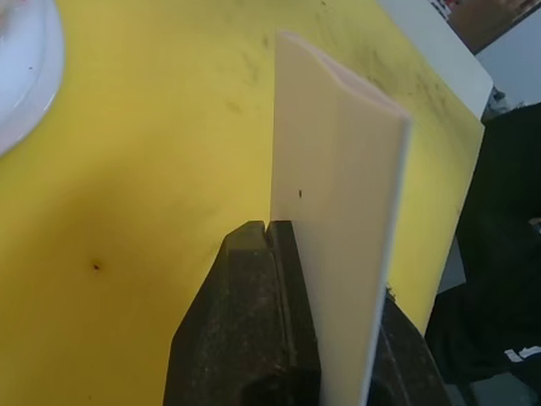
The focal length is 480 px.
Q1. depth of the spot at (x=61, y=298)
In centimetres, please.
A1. 11.5 cm

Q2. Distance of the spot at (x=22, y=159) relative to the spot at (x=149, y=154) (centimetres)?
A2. 4.2 cm

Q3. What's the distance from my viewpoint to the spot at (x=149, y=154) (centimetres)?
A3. 15.8 cm

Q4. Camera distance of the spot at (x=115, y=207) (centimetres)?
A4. 13.9 cm

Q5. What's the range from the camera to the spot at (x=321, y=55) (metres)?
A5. 0.072 m

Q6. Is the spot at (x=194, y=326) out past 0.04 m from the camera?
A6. yes

